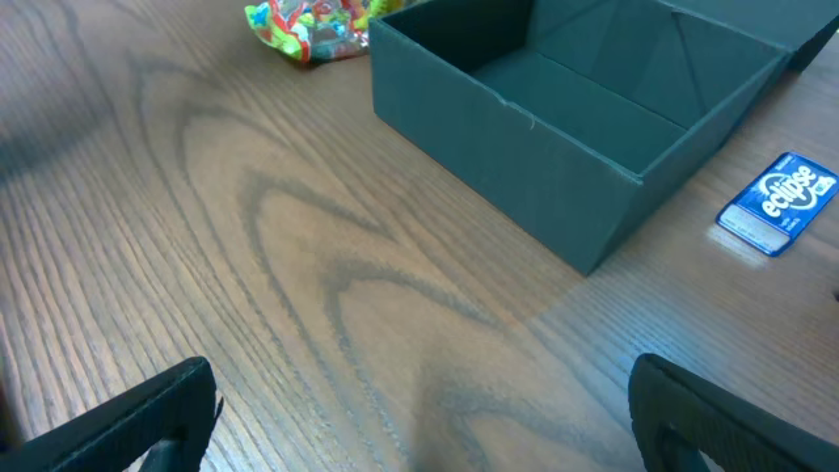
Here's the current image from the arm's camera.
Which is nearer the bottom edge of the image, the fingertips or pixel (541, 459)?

Pixel (541, 459) is nearer the bottom of the image than the fingertips.

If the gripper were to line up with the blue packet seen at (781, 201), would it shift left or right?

The answer is right.

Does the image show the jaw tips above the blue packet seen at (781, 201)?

No.

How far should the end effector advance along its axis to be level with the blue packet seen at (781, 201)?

176mm.

